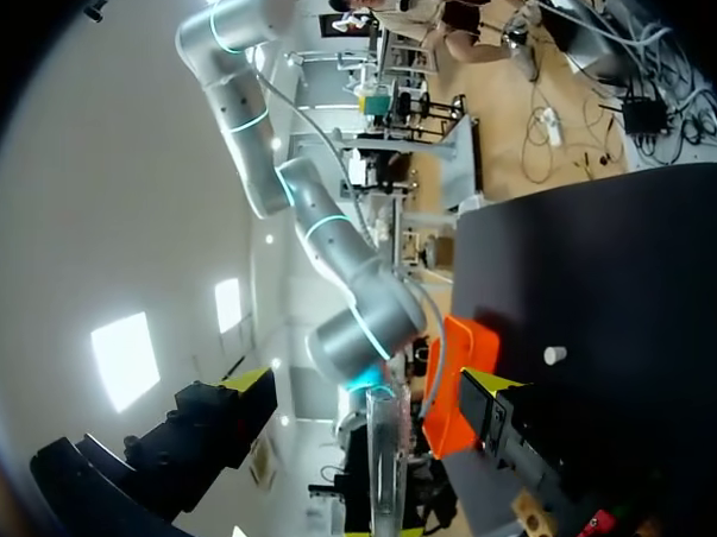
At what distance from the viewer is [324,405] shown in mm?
5284

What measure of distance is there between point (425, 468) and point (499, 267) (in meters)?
1.55

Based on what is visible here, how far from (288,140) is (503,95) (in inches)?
188.03

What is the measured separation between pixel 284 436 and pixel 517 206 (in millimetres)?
5695

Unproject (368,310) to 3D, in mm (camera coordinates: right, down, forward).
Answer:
(13, 59, 347)

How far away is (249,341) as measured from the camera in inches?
140.12

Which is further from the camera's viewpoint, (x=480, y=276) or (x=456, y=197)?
(x=456, y=197)

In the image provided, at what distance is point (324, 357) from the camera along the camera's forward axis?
1.105 feet

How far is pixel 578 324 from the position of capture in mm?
209

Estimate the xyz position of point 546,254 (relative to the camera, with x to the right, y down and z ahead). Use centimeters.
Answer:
(26.1, -2.2, 28.2)

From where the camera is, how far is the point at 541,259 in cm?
29.3

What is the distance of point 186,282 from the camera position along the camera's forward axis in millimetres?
2063

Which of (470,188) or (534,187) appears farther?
(470,188)

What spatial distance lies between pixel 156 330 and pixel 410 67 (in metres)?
4.14

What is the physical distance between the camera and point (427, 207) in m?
3.24

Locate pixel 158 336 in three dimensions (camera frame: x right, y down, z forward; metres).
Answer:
(-1.685, 0.548, 1.574)

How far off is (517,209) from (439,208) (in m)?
2.59

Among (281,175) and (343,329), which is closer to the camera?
(343,329)

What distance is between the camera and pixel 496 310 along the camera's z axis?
0.41 metres

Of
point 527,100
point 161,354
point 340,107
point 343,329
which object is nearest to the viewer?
point 343,329

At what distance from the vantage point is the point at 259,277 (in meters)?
3.91

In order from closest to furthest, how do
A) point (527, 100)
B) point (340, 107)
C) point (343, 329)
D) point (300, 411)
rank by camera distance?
point (343, 329) → point (527, 100) → point (340, 107) → point (300, 411)

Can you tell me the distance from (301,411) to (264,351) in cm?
247.3
